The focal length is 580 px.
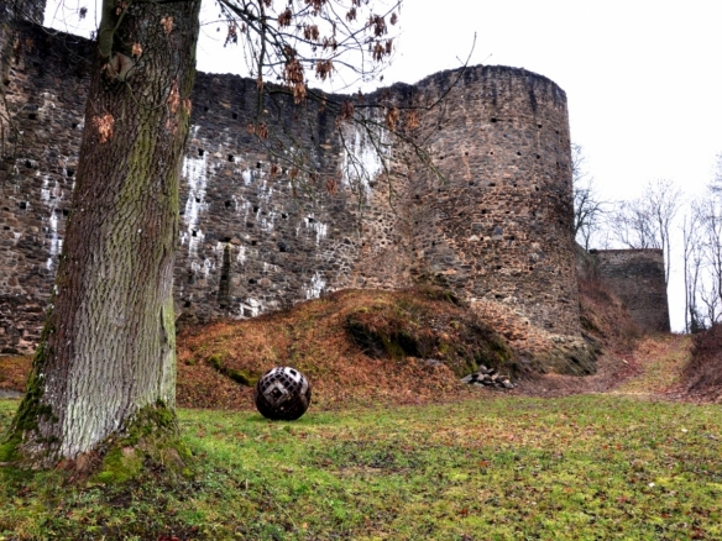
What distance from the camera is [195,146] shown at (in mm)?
16029

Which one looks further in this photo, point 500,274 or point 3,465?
point 500,274

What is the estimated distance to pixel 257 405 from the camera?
28.6 feet

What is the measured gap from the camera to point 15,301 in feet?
42.4

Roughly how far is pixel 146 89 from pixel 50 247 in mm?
10220

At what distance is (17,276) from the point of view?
13.1m

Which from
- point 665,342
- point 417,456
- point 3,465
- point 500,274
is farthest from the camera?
point 665,342

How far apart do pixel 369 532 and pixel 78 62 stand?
48.6 feet

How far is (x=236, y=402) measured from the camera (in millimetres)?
10828

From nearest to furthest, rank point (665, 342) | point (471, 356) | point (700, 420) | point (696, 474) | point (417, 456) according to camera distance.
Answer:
point (696, 474) → point (417, 456) → point (700, 420) → point (471, 356) → point (665, 342)

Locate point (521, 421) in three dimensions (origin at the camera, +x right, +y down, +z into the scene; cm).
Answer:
(245, 232, 878)

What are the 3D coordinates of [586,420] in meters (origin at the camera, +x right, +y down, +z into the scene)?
(3.40, 2.26, 8.62)

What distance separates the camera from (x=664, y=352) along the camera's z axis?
2217 cm

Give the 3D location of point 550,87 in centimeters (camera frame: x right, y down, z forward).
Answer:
(634, -614, 1913)

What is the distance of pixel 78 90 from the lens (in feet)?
48.1

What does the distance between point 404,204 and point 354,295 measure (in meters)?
4.19

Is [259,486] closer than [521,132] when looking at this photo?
Yes

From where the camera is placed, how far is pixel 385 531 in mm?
4267

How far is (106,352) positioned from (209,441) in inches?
80.3

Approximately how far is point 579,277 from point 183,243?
63.0 ft

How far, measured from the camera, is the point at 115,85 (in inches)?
194

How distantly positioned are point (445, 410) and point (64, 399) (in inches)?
288
